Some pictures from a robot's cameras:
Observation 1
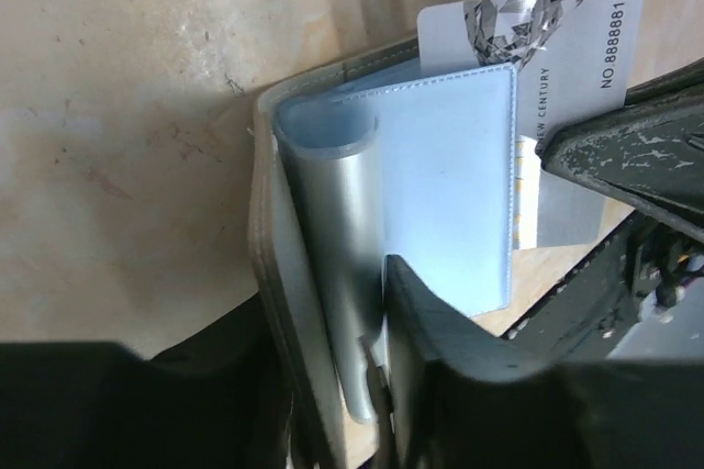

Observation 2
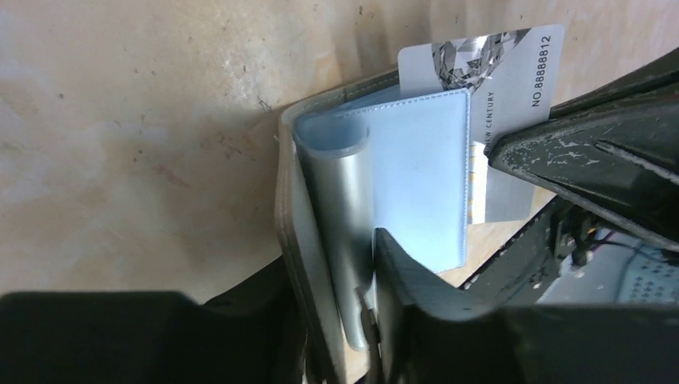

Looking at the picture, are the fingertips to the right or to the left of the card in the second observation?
left

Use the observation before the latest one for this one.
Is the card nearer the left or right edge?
right

